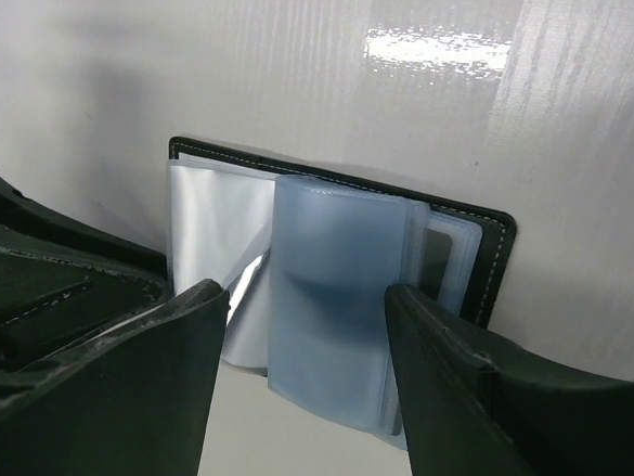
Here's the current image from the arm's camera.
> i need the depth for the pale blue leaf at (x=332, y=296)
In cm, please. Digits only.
16.2
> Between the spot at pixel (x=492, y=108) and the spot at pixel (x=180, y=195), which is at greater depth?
spot at pixel (x=180, y=195)
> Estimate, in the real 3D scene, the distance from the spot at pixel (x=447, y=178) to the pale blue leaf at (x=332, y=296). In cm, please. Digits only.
6.0
